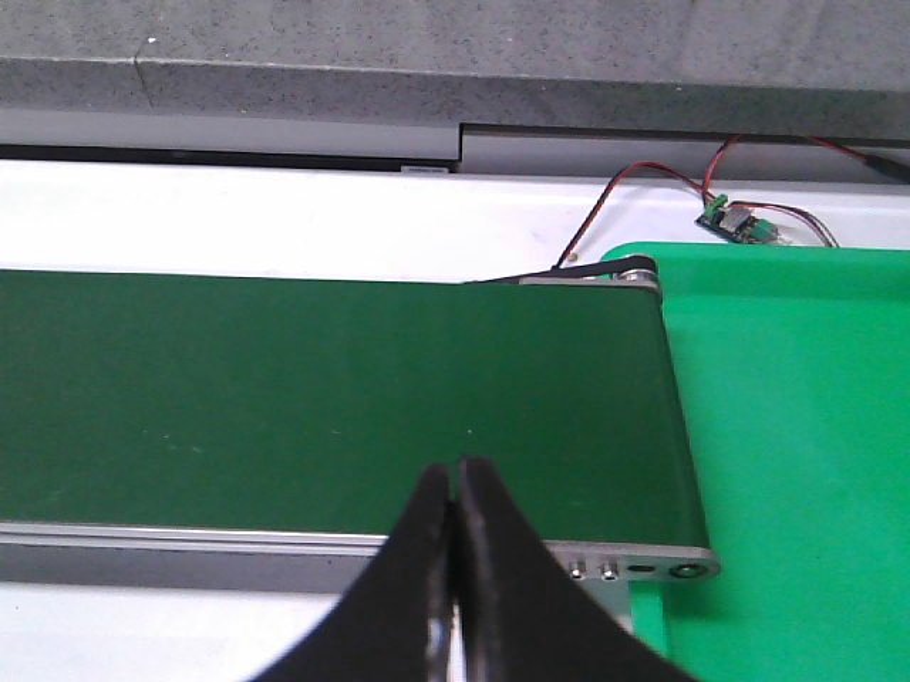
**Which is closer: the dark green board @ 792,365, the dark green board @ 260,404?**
The dark green board @ 260,404.

